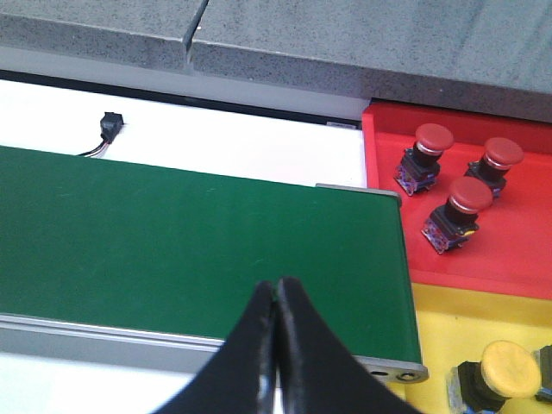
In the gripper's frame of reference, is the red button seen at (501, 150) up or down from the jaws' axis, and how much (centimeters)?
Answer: down by 3.4
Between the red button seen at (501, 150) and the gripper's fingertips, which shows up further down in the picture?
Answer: the gripper's fingertips
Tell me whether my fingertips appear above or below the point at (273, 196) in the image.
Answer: below
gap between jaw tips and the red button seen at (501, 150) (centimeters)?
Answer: 38.6
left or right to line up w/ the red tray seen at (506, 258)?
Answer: right
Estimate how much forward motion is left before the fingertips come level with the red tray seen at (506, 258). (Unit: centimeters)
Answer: 28.4
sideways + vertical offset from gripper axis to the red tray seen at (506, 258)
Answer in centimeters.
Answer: right by 22.9 / down by 13.7
